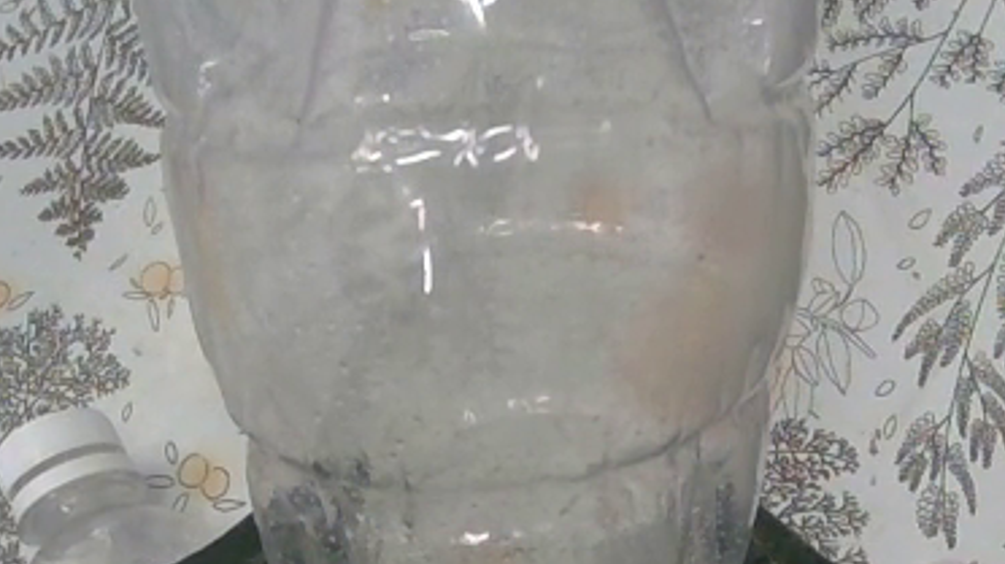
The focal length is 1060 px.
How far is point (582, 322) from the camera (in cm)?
10.4
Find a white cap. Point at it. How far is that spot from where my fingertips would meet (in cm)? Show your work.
Where the fingertips would meet: pixel (528, 494), depth ≈ 14.9 cm
White cap: pixel (58, 449), depth ≈ 25.8 cm
Forward = object depth - fingertip depth = 25.8 - 14.9 = 10.9 cm
Right of the fingertips ≈ -11.6 cm
Down from the fingertips ≈ 0.2 cm
Distance = √(forward² + right² + down²) = √(10.9² + (-11.6)² + 0.2²) = 15.9 cm
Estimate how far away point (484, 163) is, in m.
0.10
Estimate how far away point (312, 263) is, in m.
0.10
